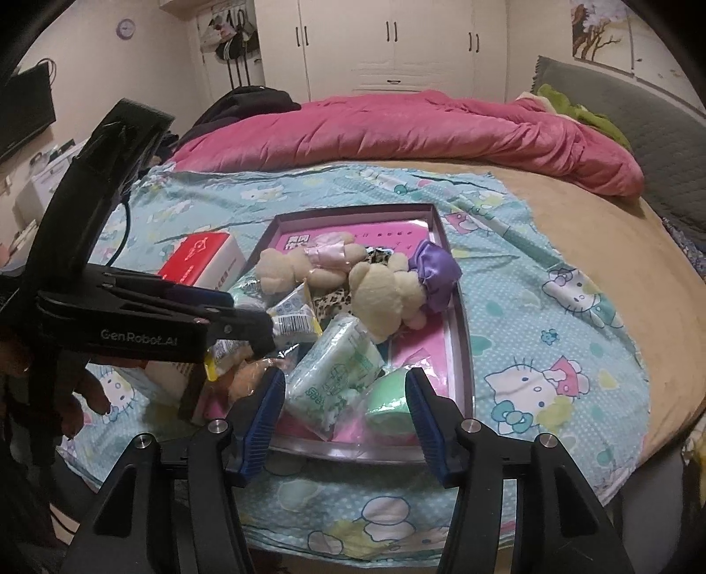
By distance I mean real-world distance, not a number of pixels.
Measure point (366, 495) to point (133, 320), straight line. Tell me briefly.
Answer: The 3D distance between point (366, 495) and point (133, 320) comes to 17.7 cm.
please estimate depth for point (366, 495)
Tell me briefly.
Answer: Point (366, 495) is at a depth of 15.6 cm.
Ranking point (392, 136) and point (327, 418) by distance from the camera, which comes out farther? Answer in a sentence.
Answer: Of the two, point (392, 136) and point (327, 418), the farther is point (392, 136).
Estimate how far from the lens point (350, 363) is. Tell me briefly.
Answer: Point (350, 363) has a depth from the camera of 18.4 cm.
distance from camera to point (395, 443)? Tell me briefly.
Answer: The camera is separated from point (395, 443) by 15.4 cm.
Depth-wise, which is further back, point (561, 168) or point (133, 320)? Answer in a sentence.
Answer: Of point (561, 168) and point (133, 320), the more distant from the viewpoint is point (561, 168).
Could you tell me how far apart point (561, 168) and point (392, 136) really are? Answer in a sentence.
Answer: A straight line from point (561, 168) to point (392, 136) would be 50.8 cm long.
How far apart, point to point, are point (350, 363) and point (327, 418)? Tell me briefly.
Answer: Point (350, 363) and point (327, 418) sit about 4.1 cm from each other.
